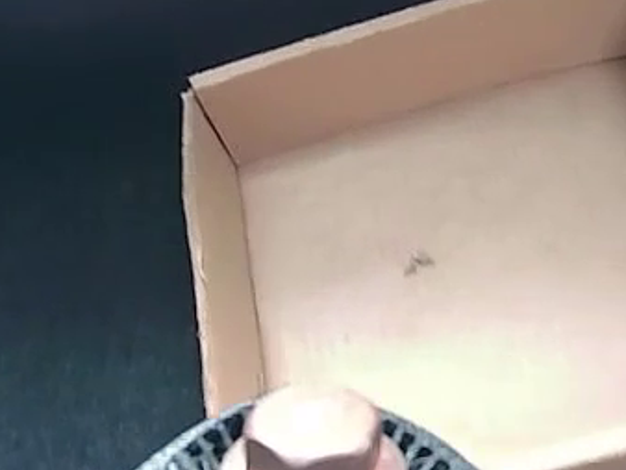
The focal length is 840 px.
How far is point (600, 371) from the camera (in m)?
0.25
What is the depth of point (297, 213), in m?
0.30
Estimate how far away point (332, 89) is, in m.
0.29
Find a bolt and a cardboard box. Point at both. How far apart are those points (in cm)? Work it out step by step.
Bolt: at (312, 437), depth ~ 10.1 cm
Cardboard box: at (486, 210), depth ~ 28.1 cm
Difference in the image plane ~ 6.6 cm
Depth difference = 28.1 - 10.1 = 18.0 cm
Total distance = sqrt(difference in the image plane**2 + depth difference**2) = sqrt(6.6**2 + 18.0**2) = 19.2 cm
